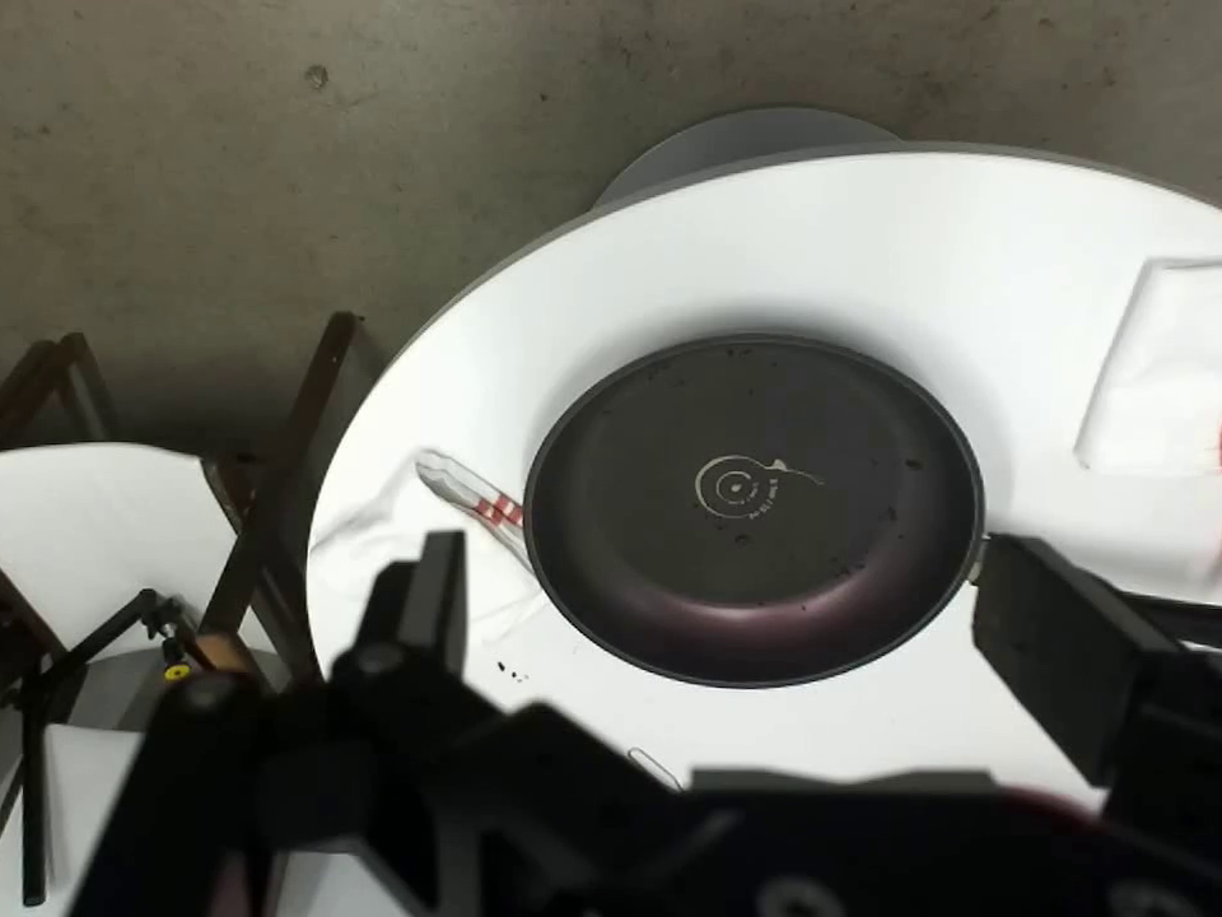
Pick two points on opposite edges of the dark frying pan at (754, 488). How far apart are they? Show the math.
Actual span ~ 32.0 cm
Edges: (526, 510), (983, 510)
Apparent span = 983 - 526 = 457 px
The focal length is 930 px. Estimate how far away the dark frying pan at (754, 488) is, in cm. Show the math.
Depth = focal length * actual span / apparent span = 930 * 32.0 / 457 = 65.1 cm
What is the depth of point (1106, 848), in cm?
7.8
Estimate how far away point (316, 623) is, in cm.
86.8
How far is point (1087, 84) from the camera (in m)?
1.231
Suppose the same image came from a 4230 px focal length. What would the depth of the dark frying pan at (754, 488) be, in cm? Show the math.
Depth = focal length * actual span / apparent span = 4230 * 32.0 / 457 = 296.2 cm
